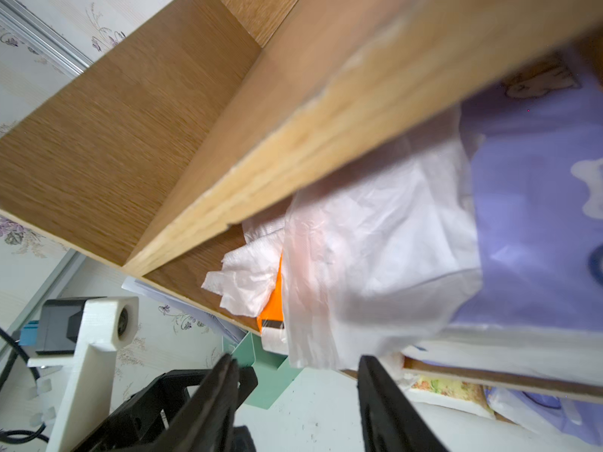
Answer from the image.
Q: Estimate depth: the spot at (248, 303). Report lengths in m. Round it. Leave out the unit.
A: 0.16
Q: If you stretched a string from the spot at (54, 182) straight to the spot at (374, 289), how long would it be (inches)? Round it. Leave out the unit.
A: 7
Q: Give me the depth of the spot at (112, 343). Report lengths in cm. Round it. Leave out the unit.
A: 15
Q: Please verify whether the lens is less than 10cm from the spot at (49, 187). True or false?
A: false
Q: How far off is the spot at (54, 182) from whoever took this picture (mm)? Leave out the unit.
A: 130
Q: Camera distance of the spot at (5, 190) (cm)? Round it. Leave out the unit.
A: 12
